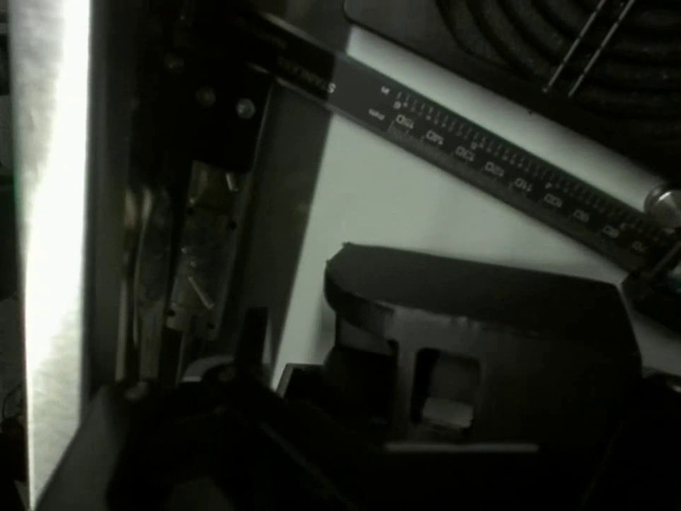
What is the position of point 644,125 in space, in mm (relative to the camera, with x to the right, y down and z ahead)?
(83, -36, 150)

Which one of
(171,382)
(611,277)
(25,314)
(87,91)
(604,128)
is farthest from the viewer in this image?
(171,382)

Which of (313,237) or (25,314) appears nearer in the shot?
(25,314)

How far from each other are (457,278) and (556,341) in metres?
0.034

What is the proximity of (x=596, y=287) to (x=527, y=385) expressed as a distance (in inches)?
1.92

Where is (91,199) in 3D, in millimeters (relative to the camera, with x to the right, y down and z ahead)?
(-53, -12, 108)

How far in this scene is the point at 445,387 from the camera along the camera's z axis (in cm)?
14.1

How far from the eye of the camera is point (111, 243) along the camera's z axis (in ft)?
0.397

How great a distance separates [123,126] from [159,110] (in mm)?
39

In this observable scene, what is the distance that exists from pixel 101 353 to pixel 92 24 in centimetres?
8.0

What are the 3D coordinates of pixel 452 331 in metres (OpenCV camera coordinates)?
(0.027, 0.018, 0.127)

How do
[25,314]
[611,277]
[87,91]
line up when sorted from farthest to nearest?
[611,277]
[25,314]
[87,91]

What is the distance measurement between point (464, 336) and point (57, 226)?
9.6 cm

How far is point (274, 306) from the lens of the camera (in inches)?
7.62

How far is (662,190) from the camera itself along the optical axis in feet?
0.512

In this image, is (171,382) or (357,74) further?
(171,382)

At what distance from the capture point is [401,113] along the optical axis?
0.521ft

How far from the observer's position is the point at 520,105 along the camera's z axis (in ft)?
0.500

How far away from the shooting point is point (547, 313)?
0.444ft

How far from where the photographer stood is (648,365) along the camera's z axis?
0.185 m

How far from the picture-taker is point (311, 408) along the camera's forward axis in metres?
0.098

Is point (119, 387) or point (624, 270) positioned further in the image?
point (624, 270)

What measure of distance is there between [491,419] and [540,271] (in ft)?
0.208
